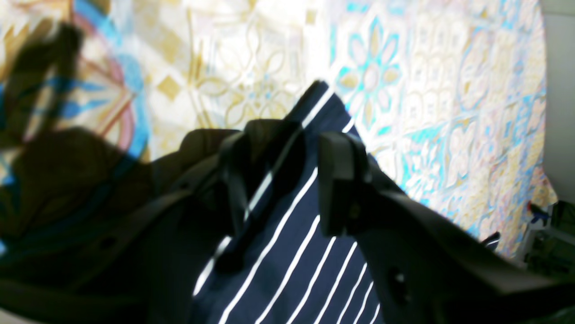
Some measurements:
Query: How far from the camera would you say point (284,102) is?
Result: Depth: 0.122 meters.
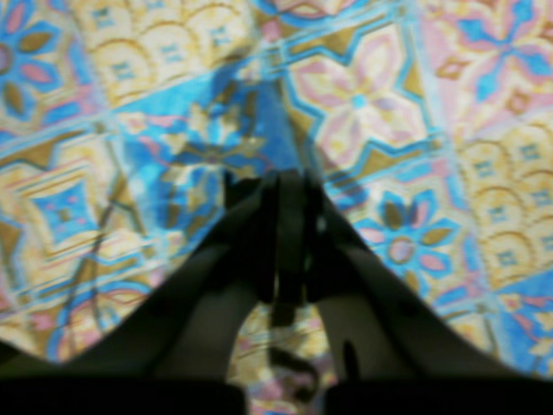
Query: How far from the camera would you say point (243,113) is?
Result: Depth: 0.174 meters.
